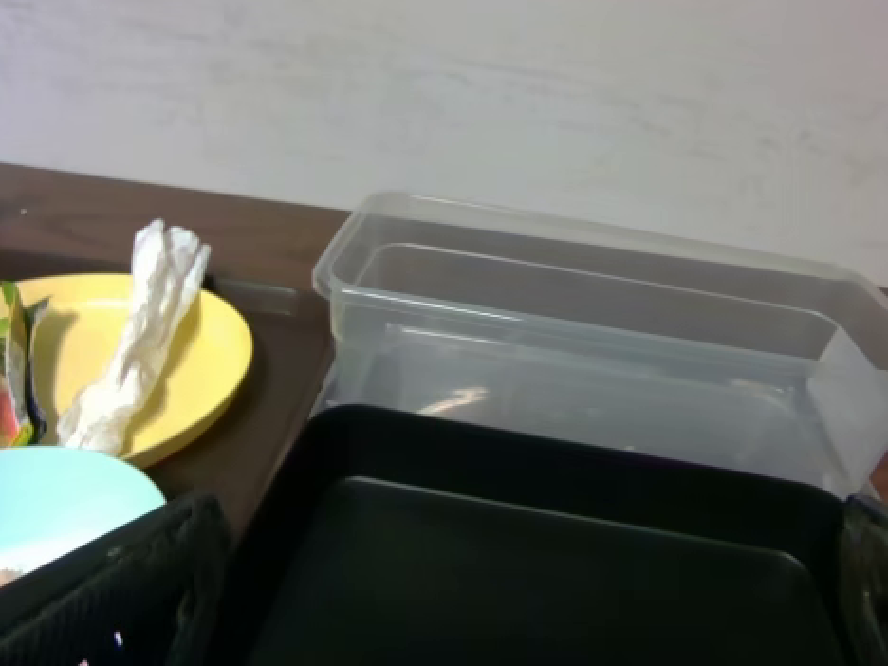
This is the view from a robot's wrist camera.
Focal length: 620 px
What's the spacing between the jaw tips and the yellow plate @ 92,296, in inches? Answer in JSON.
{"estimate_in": 15.9}
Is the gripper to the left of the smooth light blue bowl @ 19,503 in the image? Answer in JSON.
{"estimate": false}
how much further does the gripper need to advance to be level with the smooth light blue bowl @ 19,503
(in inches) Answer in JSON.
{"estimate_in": 4.4}
